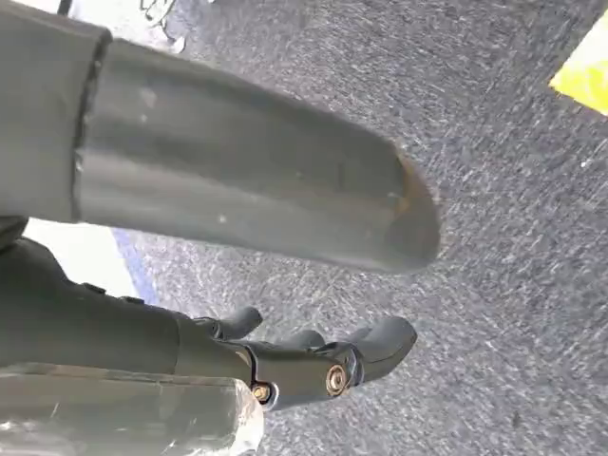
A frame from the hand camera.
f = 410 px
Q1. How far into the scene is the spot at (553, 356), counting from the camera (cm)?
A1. Maybe 66.6 centimeters.

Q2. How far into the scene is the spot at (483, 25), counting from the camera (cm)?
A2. Maybe 79.4 centimeters.

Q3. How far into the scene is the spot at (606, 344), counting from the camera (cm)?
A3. Maybe 62.0 centimeters.

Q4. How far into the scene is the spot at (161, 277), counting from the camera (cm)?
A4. Maybe 153.5 centimeters.

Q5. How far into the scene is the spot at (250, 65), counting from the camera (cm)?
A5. Maybe 125.8 centimeters.

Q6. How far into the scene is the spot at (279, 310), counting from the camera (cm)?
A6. Maybe 110.0 centimeters.

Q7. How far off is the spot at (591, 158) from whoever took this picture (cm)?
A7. About 65.4 centimeters.

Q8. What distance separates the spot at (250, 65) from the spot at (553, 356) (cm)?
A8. 108.8 centimeters or so.

